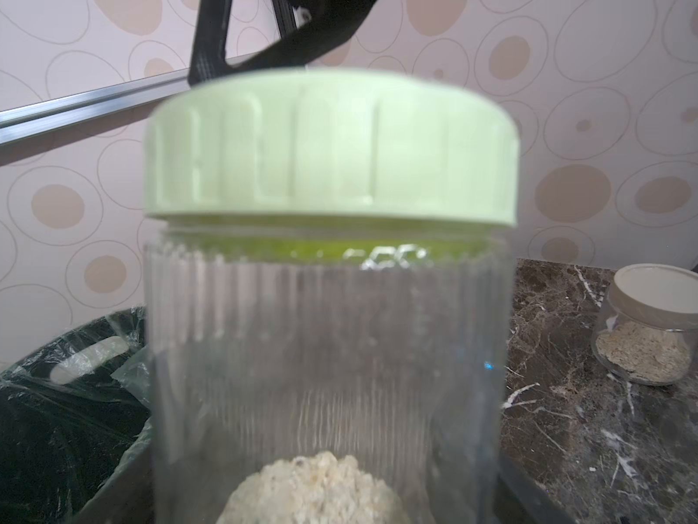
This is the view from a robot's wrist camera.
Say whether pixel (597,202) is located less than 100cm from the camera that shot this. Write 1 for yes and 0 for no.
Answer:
1
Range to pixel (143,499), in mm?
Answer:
58mm
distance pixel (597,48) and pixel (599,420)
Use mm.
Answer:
478mm
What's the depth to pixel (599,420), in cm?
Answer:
36.1cm
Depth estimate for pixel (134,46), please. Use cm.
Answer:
42.7cm
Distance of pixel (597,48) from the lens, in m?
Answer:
0.467m
